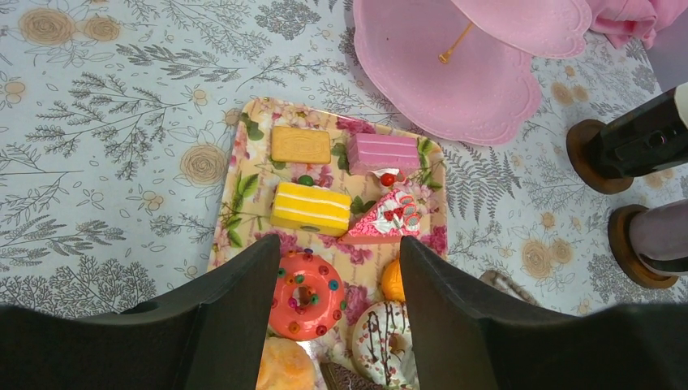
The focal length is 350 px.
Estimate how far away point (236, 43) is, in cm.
35.7
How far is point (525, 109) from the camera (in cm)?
43.6
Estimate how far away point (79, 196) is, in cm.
27.0
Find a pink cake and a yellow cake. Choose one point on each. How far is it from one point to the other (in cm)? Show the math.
Pink cake: pixel (376, 152), depth ~ 33.1 cm
Yellow cake: pixel (309, 207), depth ~ 29.1 cm
Difference across the image ~ 7.8 cm
Depth difference = 33.1 - 29.1 = 4.0 cm
Straight-line distance = sqrt(difference across the image**2 + depth difference**2) = sqrt(7.8**2 + 4.0**2) = 8.8 cm
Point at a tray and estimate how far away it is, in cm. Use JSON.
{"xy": [359, 262], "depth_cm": 31.9}
